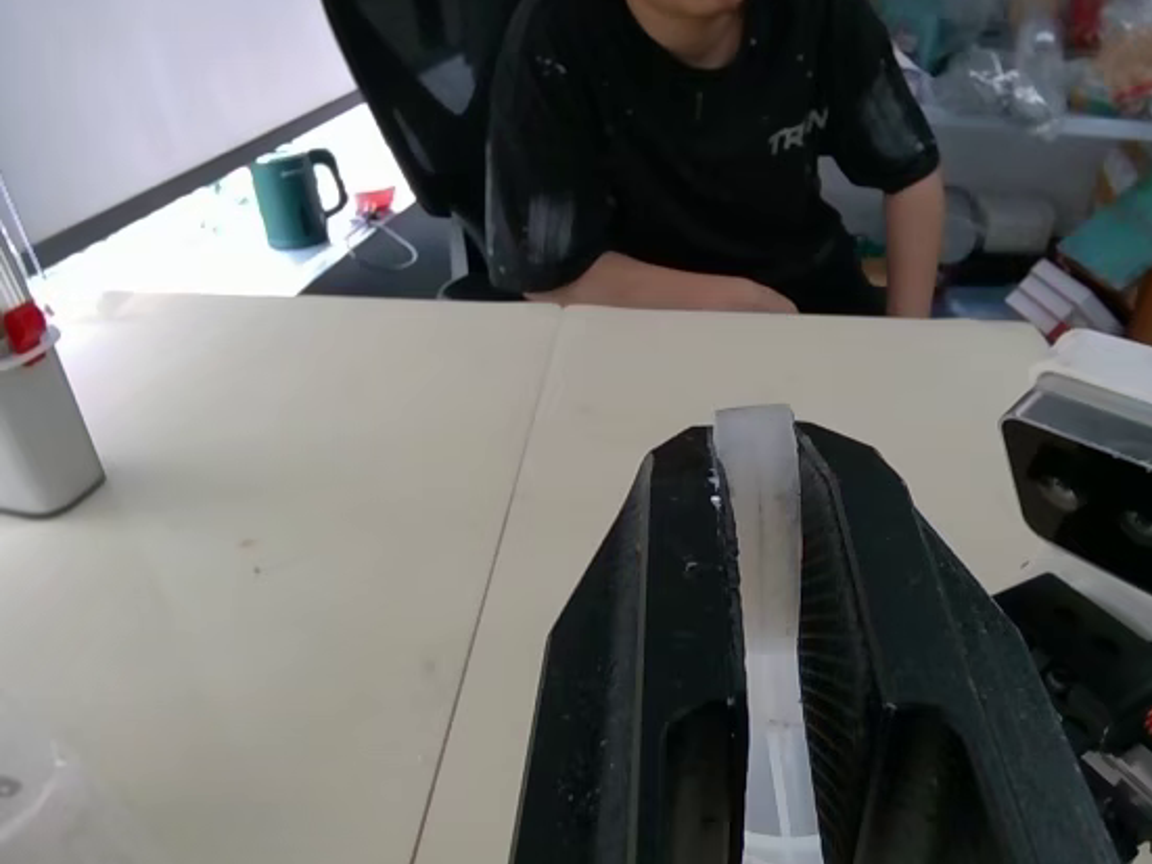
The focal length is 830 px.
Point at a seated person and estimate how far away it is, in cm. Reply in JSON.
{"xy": [701, 114], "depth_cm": 84.8}
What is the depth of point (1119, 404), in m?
0.151
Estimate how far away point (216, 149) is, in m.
1.104
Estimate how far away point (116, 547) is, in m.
0.407
